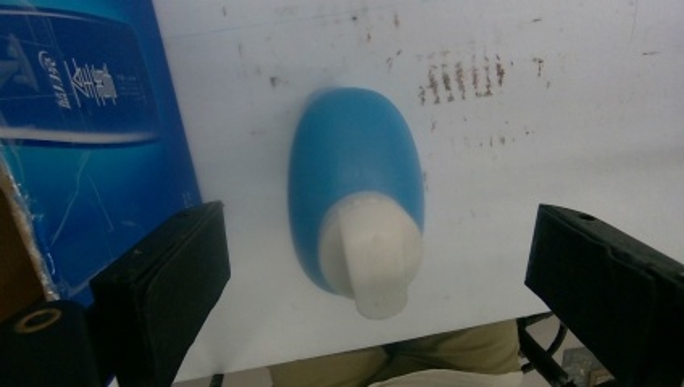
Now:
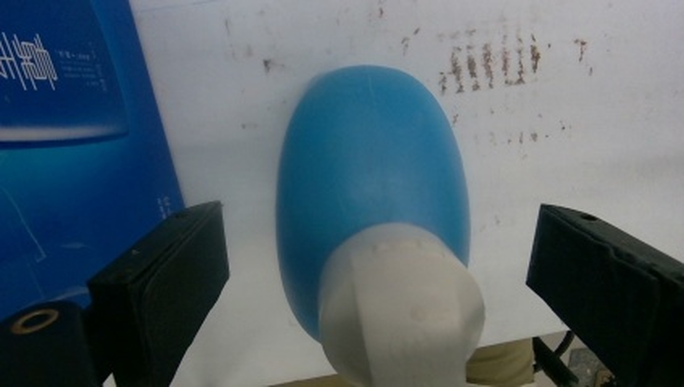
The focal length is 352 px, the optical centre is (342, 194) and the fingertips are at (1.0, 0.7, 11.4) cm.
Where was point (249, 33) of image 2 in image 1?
[258, 55]
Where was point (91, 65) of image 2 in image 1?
[136, 84]
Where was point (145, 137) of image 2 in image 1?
[173, 142]
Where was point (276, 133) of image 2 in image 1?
[281, 138]
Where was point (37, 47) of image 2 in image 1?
[105, 73]
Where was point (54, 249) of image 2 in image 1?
[118, 224]
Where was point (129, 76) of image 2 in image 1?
[161, 92]
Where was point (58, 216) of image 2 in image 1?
[119, 200]
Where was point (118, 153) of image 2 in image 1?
[155, 155]
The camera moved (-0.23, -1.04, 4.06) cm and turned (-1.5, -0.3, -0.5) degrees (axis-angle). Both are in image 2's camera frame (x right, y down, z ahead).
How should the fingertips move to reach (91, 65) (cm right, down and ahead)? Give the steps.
In image 1: (136, 84)
Lens distortion: small
With the camera's turn undone = (136, 84) rotated by (1.5, 0.3, 0.5) degrees = (138, 72)
Disparity in x = 138 − 91 = 47 px
Pixels from centre = 138 − 342 = -204 px
Depth = (focal length × move right − pixels from centre × move ahead) / disparity = (352 × (-0.23) − (-204) × 4.06) / 47 = (-80.96 − (-828.24)) / 47 = 747.28 / 47 = 15.9 cm
Right of the camera ≈ -11.5 cm
Down from the camera ≈ -5.9 cm
From the fingertips = (right, down, depth) − fingertips = (-11.5, -5.9, 15.9) − (1.0, 0.7, 11.4) = (-12.5, -6.6, 4.5) cm
Between the fingers? no
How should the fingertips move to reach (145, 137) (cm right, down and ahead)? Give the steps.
In image 1: (173, 142)
Lens distortion: small
With the camera's turn undone = (173, 142) rotated by (1.5, 0.3, 0.5) degrees = (175, 131)
Disparity in x = 175 − 145 = 30 px
Pixels from centre = 175 − 342 = -167 px
Depth = (focal length × move right − pixels from centre × move ahead) / disparity = (352 × (-0.23) − (-167) × 4.06) / 30 = (-80.96 − (-678.02)) / 30 = 597.06 / 30 = 19.9 cm
Right of the camera = (x − centre x) × depth / focal length = (145 − 342) × 19.9 / 352 = -11.1 cm
Down from the camera = (y − centre y) × depth / focal length = (137 − 194) × 19.9 / 352 = -3.2 cm
From the fingertips = (right, down, depth) − fingertips = (-11.1, -3.2, 19.9) − (1.0, 0.7, 11.4) = (-12.1, -3.9, 8.5) cm
Between the fingers? no
